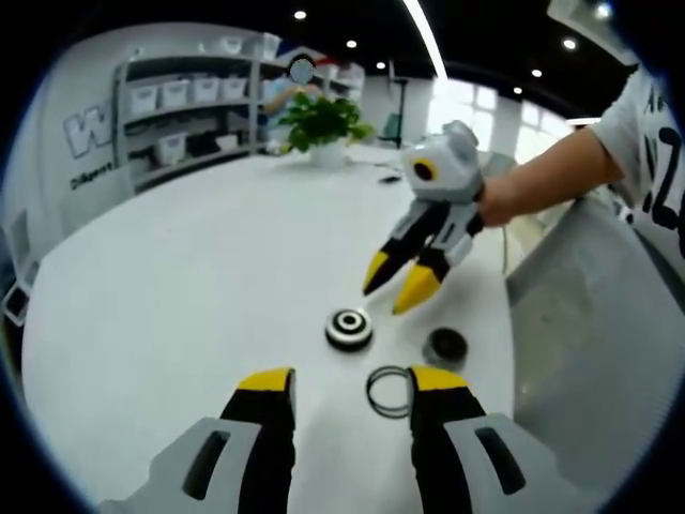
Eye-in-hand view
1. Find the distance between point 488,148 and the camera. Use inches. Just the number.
143.6
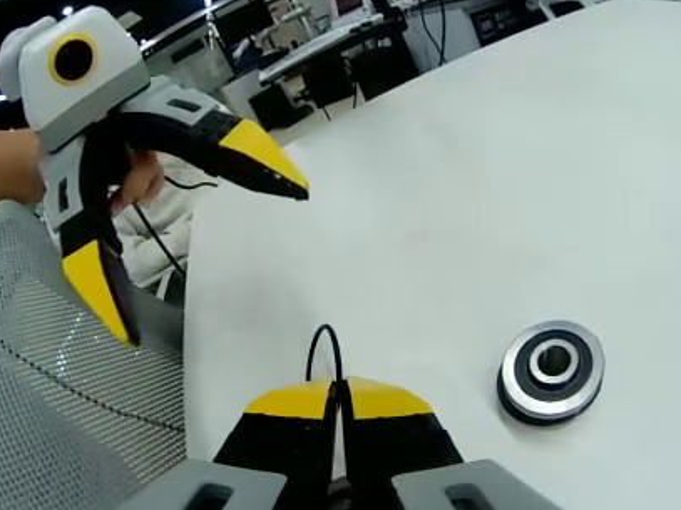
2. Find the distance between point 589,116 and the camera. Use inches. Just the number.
9.7
